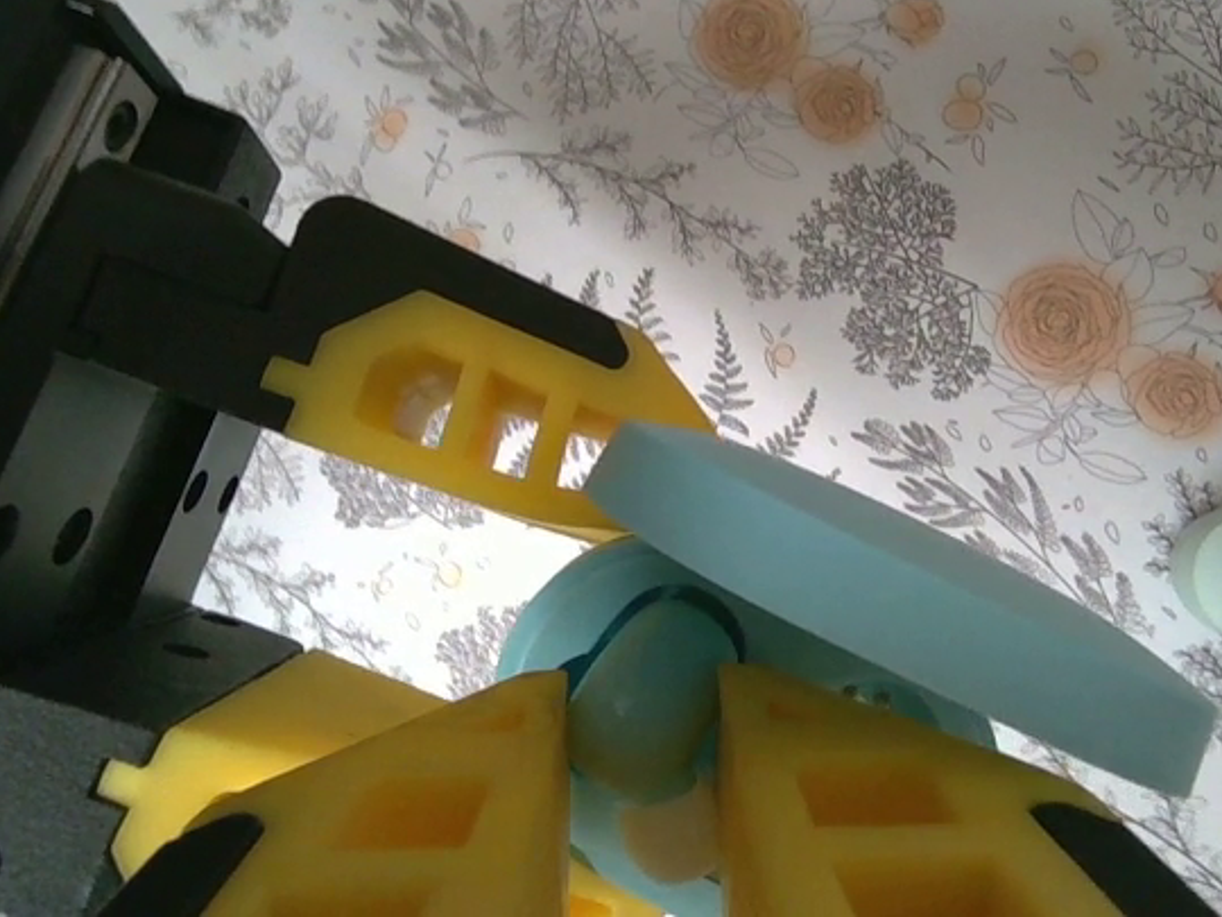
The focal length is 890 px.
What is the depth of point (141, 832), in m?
0.098
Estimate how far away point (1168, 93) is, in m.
0.289
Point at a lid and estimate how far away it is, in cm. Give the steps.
Pixel: (838, 564)
Opposite edges: (607, 448), (1206, 747)
Span in the image = √((1206 - 607)² + (747 - 448)²) = 669 px
Physical span ≈ 5.5 cm
Depth = focal length × physical span / span in the image = 890 × 5.5 / 669 = 7.3 cm
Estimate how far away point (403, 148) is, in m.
0.341
